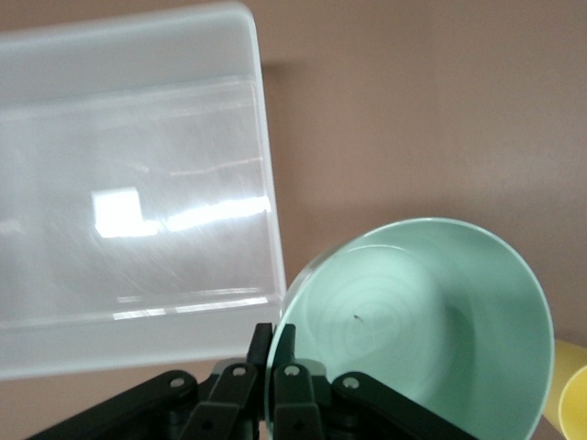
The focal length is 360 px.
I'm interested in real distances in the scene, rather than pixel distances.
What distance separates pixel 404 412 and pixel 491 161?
303 millimetres

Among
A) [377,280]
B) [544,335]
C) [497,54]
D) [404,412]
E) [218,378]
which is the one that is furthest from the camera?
[497,54]

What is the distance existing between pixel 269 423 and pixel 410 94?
309 millimetres

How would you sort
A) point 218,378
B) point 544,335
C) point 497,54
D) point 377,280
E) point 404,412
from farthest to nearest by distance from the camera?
point 497,54 → point 377,280 → point 544,335 → point 218,378 → point 404,412

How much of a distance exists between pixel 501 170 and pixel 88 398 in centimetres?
46.1

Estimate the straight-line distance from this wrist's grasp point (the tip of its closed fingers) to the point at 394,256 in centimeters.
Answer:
8.0

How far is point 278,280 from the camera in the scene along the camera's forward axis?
342mm

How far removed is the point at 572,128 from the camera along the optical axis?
0.33 metres

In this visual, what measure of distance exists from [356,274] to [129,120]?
0.908ft

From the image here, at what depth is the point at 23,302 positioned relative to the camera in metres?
0.35

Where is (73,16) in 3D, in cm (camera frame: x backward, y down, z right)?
(-34.0, -20.0, -21.5)

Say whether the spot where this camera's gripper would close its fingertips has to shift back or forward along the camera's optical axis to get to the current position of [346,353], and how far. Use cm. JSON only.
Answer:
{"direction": "forward", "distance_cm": 2.8}

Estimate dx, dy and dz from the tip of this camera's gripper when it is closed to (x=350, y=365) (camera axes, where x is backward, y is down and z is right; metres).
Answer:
(-0.028, 0.015, 0.040)

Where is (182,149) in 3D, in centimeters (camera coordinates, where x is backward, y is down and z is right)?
(-34.0, -7.1, -11.0)

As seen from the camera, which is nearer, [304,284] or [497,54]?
[304,284]

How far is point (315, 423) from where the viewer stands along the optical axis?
0.09 m

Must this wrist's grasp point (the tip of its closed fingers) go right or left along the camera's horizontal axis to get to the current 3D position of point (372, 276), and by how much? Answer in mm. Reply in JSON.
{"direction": "right", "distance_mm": 51}

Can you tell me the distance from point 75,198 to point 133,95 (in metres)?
0.12

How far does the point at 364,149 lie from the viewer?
33.6cm

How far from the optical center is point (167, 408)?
103 mm

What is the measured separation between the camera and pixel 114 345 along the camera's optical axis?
28.5 cm

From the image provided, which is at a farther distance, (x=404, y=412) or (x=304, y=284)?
(x=304, y=284)

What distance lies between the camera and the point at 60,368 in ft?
0.83

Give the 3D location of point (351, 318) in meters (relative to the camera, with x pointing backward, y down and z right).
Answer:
(-0.190, 0.051, 0.030)

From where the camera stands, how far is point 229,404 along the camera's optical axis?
0.09m

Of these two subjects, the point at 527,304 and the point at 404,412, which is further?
the point at 527,304
